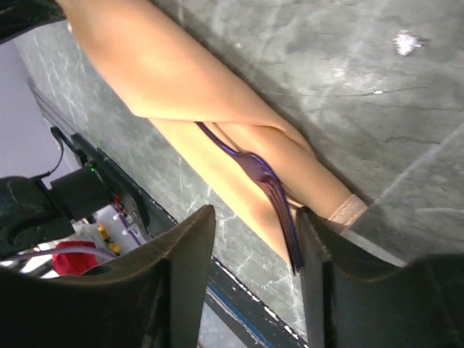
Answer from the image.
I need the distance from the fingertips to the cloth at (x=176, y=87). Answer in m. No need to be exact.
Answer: About 0.07 metres.
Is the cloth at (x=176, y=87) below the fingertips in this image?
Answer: No.
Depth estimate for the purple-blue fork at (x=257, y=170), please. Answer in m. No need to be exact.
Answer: About 0.15 metres.
